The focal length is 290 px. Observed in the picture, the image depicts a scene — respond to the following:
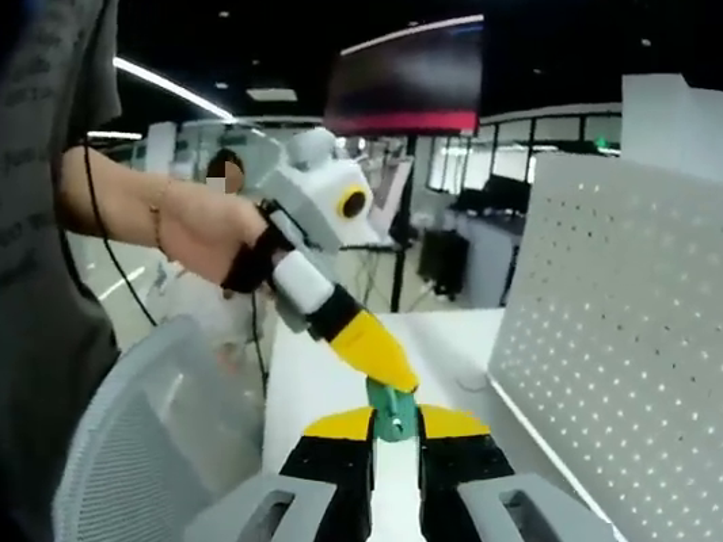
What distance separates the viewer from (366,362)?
0.144 m

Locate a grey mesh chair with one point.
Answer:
(133, 480)

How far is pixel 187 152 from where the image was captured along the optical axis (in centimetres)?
465.4

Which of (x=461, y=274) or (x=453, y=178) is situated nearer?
(x=461, y=274)

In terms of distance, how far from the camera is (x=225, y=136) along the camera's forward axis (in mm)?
4817

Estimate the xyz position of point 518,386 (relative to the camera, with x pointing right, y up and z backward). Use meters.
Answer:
(0.227, -0.172, -0.352)

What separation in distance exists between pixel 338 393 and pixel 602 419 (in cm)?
35.5

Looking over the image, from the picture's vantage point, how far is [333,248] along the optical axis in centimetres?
22.8

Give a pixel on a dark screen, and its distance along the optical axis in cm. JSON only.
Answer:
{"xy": [413, 72], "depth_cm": 63.0}

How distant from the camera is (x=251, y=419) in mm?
323

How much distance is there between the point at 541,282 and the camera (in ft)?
1.054

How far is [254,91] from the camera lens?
4.160 meters

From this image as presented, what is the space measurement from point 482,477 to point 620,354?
10.40 inches

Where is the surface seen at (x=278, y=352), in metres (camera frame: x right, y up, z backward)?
(-0.148, -0.142, -0.478)

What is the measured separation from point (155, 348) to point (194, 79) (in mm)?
5153

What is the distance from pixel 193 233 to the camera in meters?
0.184

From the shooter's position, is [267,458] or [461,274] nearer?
[267,458]

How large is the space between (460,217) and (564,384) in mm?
2597

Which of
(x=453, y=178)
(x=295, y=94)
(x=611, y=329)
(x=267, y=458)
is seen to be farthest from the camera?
(x=453, y=178)
